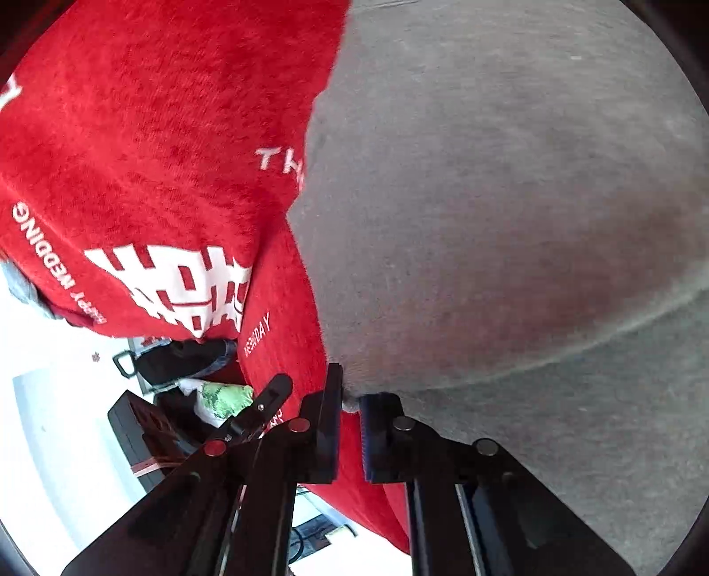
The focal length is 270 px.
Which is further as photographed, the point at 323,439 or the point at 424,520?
the point at 323,439

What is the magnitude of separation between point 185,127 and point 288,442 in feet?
0.750

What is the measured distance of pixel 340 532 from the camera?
2185 millimetres

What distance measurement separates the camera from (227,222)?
0.277m

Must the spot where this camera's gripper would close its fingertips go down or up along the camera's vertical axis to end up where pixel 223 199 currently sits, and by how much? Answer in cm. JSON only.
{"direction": "up", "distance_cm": 14.4}

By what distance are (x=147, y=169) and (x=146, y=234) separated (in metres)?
0.124

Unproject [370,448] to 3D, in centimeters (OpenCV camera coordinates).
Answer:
(0.8, 4.8, 8.1)

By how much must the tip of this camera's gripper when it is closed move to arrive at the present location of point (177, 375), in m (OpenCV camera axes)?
(-0.545, 0.198, 0.603)

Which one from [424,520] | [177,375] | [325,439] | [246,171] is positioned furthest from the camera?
[177,375]

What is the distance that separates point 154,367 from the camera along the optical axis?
71.4 cm

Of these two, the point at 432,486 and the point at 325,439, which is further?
the point at 325,439

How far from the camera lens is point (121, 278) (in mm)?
331

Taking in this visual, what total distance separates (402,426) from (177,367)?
874 millimetres

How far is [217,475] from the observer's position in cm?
6.1

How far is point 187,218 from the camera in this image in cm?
25.9

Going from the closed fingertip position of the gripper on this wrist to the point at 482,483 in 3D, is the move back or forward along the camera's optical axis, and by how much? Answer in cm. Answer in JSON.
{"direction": "back", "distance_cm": 7.3}

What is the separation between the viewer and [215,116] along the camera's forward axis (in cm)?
15.9

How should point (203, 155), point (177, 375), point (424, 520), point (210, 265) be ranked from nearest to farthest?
point (424, 520) → point (203, 155) → point (210, 265) → point (177, 375)

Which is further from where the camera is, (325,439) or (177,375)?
(177,375)

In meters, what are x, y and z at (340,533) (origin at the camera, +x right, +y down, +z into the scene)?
(-0.072, 2.507, 2.175)

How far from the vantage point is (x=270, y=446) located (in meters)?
0.071

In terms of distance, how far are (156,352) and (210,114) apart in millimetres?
818

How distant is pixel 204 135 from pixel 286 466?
237 mm

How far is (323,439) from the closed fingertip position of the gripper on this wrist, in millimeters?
50

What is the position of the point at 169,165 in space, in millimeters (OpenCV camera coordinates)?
(-159, -124, 183)

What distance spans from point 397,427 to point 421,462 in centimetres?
1.9

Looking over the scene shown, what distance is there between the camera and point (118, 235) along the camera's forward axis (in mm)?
255
